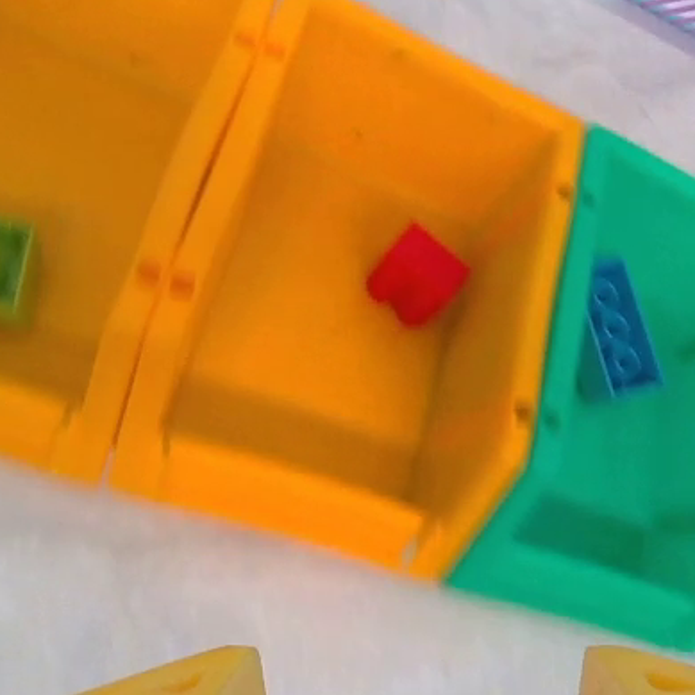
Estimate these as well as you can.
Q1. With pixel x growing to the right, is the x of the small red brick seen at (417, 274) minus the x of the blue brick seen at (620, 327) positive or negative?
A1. negative

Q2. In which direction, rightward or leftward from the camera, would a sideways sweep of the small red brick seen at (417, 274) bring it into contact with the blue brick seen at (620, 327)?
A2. rightward

